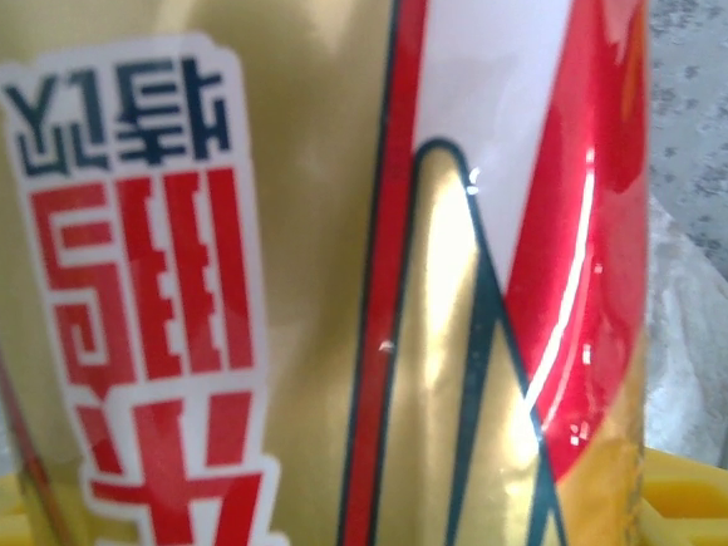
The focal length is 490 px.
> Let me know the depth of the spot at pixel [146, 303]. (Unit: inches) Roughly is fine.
2
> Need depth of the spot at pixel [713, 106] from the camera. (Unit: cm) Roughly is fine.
48
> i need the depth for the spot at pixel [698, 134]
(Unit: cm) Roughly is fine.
50
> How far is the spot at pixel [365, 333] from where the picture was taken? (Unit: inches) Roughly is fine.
2
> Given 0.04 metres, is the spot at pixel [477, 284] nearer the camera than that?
no
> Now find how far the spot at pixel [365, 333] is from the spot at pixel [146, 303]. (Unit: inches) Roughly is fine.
1
